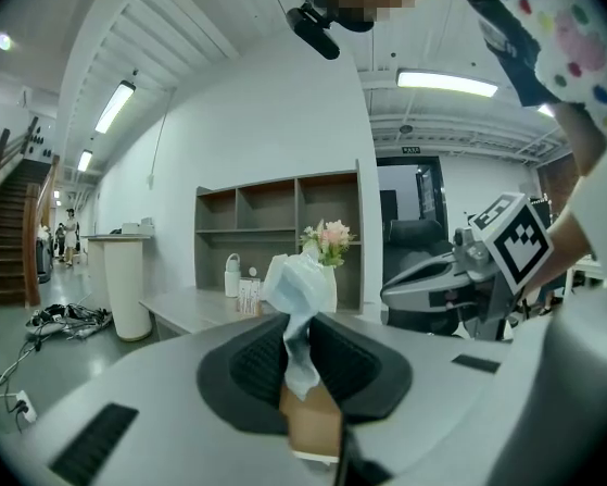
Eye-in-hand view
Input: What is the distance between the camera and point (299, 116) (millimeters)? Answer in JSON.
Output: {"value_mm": 761}
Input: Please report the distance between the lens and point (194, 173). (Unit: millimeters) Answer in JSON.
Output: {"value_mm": 990}
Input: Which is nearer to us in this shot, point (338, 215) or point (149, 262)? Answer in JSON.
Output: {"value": "point (338, 215)"}
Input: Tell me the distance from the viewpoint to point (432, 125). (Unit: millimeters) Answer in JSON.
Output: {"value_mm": 1793}
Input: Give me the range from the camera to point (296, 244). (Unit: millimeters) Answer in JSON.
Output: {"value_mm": 662}
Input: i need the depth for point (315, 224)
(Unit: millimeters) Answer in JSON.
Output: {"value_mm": 747}
